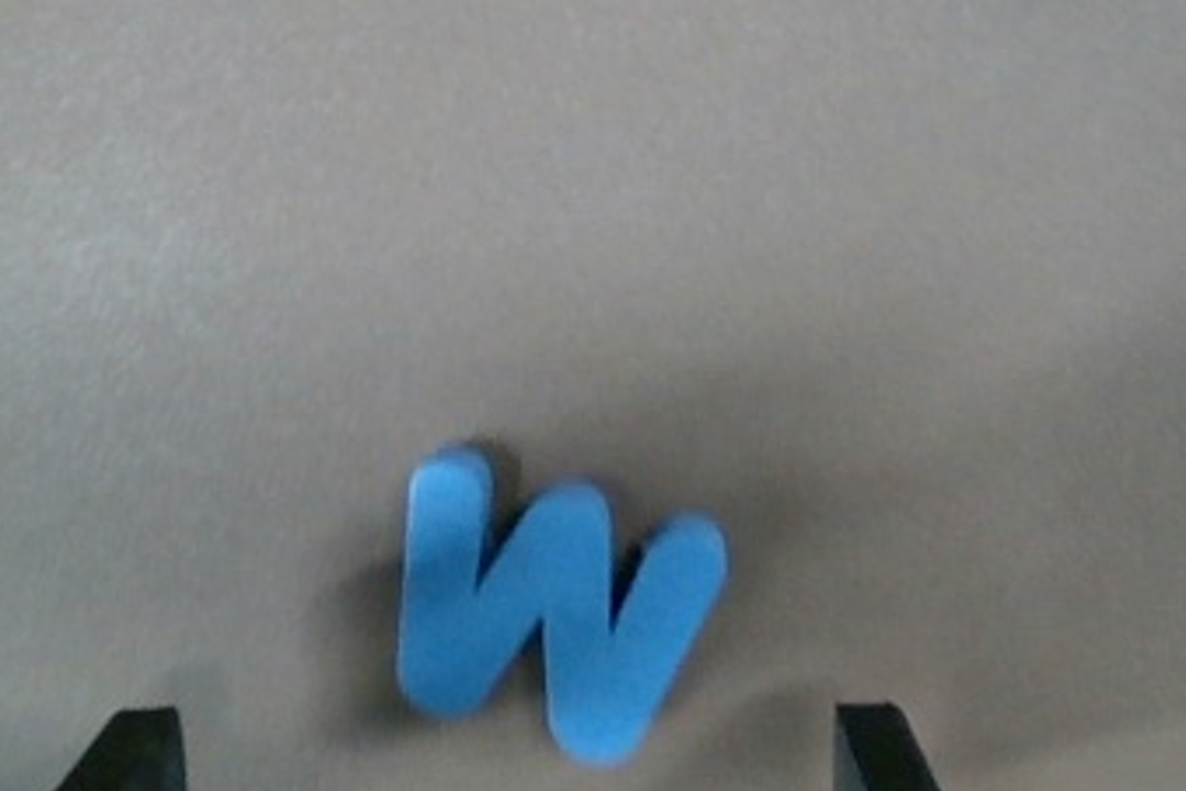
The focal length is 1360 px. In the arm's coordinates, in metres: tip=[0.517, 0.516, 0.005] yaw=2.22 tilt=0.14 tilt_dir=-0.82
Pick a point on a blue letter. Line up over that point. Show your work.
Blue letter: pixel (477, 610)
Spot straight below the gripper: (522, 714)
Gap right in the image: about -0.004 m
Gap up in the image: about 0.017 m
Image right, in the arm's axes = (cos(yaw), sin(yaw)) = (cos(2.22), sin(2.22)) = (-0.605, 0.797)
Image up, in the arm's axes = (-sin(yaw), cos(yaw)) = (-0.797, -0.605)
Move = gap right * image right + gap up * image up = -0.004 * (-0.605, 0.797) + 0.017 * (-0.797, -0.605) = (-0.011, -0.013) m
Goal = tip + move = (0.517, 0.516) + (-0.011, -0.013) = (0.506, 0.503) m
Length of the move = sqrt((-0.011)^2 + (-0.013)^2) = 0.017 m
Lined up before the move (within 0.02 m)? 0.017 < 0.02, so yes
